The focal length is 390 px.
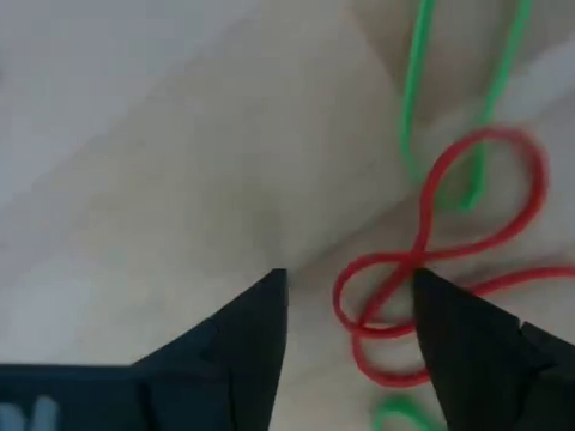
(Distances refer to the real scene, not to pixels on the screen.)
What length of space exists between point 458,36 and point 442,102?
0.052 ft

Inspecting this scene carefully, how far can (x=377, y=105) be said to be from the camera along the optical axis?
99 mm

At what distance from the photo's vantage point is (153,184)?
0.374 feet

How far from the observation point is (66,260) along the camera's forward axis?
0.408 feet

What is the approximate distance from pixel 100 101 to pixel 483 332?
0.112 m

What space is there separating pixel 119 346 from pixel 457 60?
0.131 m

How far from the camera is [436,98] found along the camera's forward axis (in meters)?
0.097

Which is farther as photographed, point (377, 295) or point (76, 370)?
point (377, 295)

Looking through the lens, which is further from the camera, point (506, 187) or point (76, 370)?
point (506, 187)

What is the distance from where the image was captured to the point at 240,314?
0.252 feet

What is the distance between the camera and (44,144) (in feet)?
0.384

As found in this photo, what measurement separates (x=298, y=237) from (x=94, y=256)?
65 millimetres

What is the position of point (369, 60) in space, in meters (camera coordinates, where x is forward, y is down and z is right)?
(0.097, -0.039, 0.021)

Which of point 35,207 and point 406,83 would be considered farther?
point 35,207

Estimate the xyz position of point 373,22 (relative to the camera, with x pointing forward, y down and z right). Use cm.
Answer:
(9.5, -4.8, 2.1)

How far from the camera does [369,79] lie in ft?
0.323

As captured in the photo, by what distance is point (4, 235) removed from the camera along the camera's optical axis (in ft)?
0.414

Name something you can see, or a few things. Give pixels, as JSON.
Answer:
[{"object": "twisted red band", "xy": [489, 132]}, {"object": "green band", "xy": [407, 108]}]
